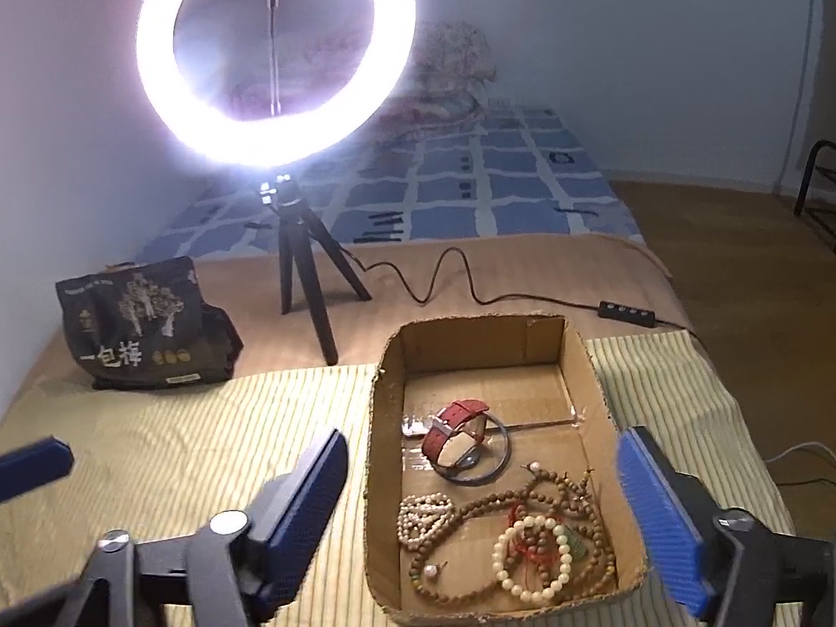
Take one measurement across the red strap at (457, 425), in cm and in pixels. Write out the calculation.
Physical span ≈ 5.7 cm
Endpoints: (421, 444), (487, 411)
Apparent span = sqrt((487 - 421)^2 + (444 - 411)^2) = 74 px
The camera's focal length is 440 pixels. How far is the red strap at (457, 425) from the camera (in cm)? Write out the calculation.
Depth = focal length * physical span / apparent span = 440 * 5.7 / 74 = 33.9 cm
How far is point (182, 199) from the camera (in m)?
0.887
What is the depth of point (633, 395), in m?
0.404
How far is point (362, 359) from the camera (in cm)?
46.4
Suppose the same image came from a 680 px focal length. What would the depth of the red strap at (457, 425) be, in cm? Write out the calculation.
Depth = focal length * physical span / apparent span = 680 * 5.7 / 74 = 52.4 cm
